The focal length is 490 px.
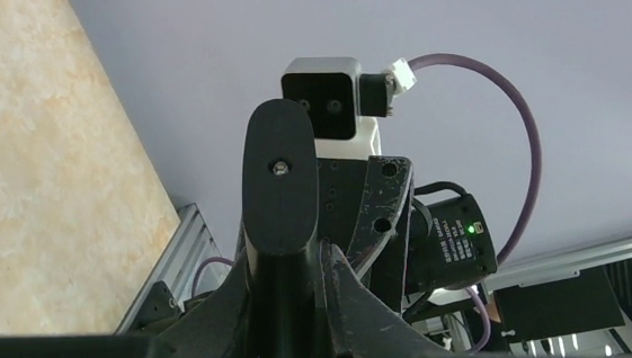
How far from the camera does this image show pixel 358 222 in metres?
0.23

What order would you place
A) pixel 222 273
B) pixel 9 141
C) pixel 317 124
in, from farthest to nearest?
pixel 222 273 > pixel 9 141 > pixel 317 124

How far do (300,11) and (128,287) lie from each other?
0.45m

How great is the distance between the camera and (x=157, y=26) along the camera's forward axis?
0.72m

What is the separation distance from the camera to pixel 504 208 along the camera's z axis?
84.0cm

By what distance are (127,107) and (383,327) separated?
75.7 cm

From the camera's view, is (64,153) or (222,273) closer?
(64,153)

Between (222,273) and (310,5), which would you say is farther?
(222,273)

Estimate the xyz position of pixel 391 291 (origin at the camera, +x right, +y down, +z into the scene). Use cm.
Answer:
(3.7, 5.5, 24.0)

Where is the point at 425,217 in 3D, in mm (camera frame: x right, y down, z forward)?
(71, 25, 320)

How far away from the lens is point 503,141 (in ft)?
2.58

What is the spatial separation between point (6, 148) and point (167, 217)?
304 mm

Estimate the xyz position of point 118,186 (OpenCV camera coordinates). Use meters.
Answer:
(-0.266, 0.010, 0.642)

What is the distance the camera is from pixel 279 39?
2.390 ft

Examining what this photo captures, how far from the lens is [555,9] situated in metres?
0.70

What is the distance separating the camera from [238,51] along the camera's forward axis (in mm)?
736

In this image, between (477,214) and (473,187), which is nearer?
(477,214)

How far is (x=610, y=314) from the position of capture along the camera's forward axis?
36.83 inches

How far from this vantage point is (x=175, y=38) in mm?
732

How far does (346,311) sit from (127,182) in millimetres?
627

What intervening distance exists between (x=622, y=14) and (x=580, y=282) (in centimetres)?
52.1

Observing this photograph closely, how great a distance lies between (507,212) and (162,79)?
61.2 centimetres

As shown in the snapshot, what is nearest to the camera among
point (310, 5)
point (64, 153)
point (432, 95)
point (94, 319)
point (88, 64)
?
point (94, 319)
